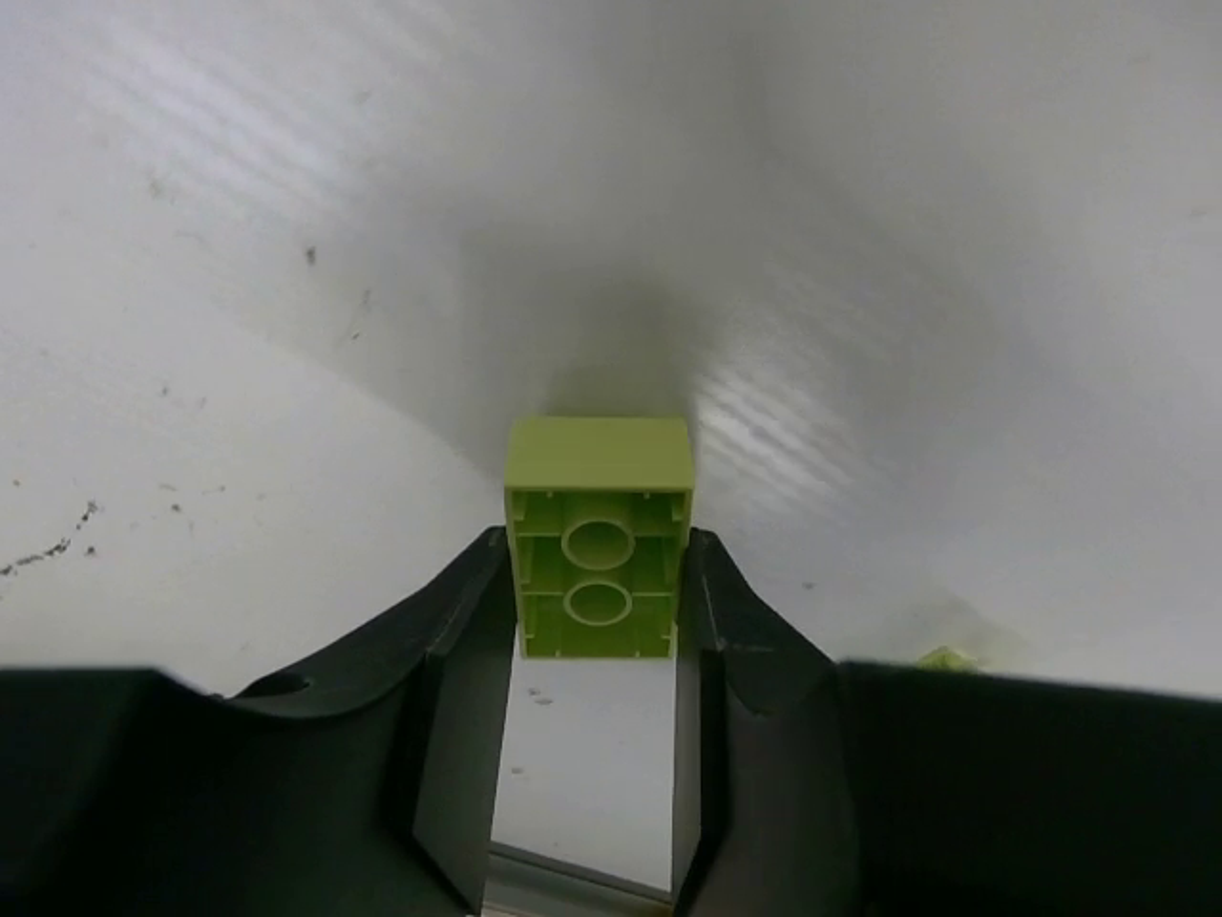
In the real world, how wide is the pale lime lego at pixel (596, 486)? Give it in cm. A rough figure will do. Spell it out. Three centimetres.
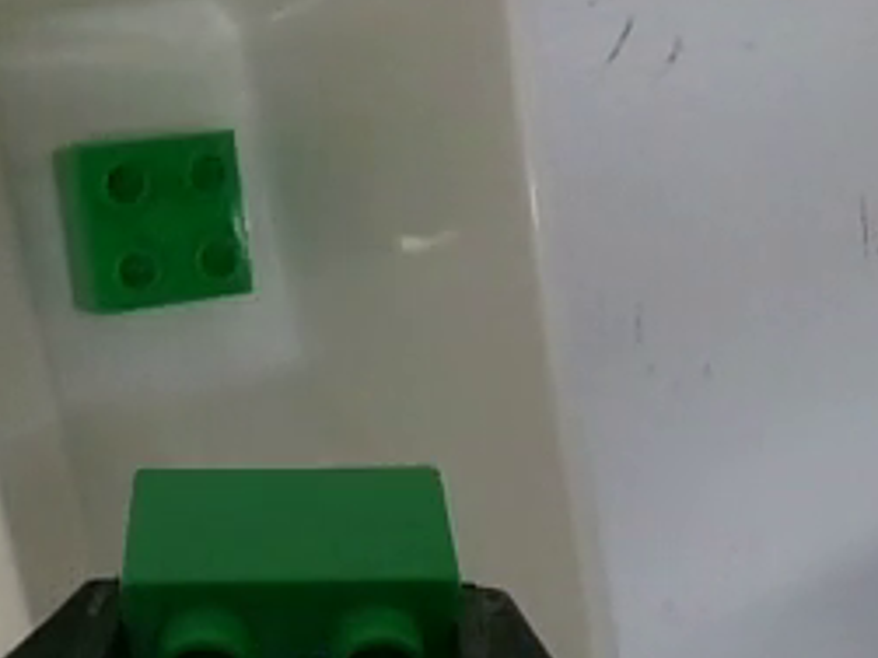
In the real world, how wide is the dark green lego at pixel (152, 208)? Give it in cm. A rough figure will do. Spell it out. Three centimetres.
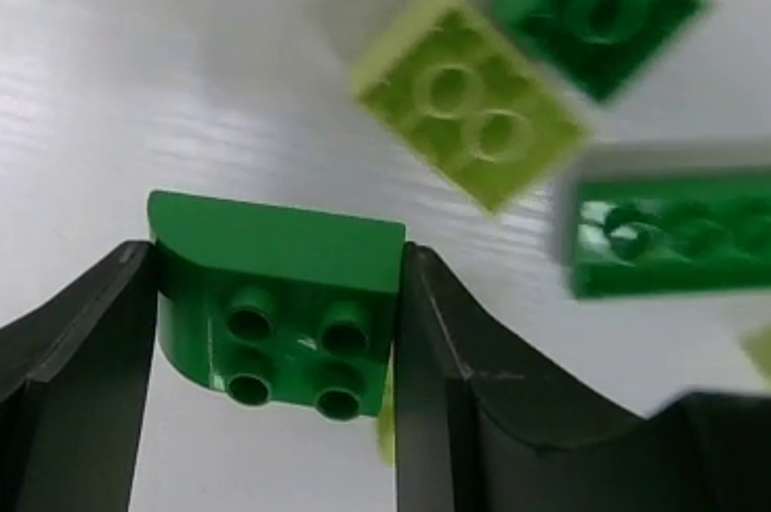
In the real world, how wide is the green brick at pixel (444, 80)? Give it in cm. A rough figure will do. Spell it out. Three centimetres.
